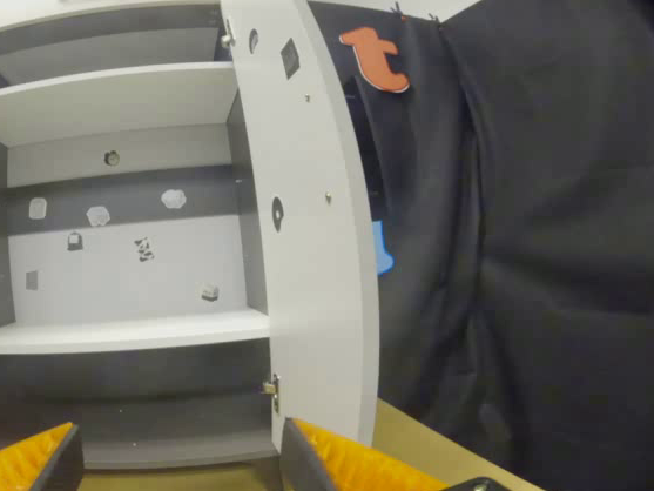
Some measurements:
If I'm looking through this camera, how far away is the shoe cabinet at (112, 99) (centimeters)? 38.2 cm
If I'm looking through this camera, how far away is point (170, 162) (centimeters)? 50.9 cm
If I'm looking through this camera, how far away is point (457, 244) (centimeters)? 72.7 cm
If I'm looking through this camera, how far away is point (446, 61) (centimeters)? 74.8 cm
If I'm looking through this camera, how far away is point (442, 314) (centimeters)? 72.9 cm
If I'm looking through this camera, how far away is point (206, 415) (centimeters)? 43.9 cm
